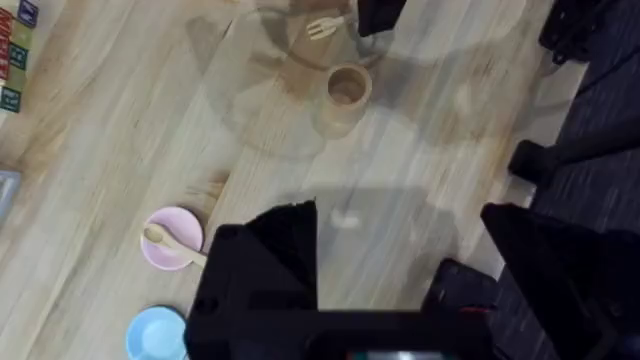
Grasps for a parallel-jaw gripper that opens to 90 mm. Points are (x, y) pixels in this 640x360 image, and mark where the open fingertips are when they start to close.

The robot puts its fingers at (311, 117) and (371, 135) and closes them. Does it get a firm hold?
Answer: No

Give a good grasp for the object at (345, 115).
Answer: [[315, 92], [378, 97]]

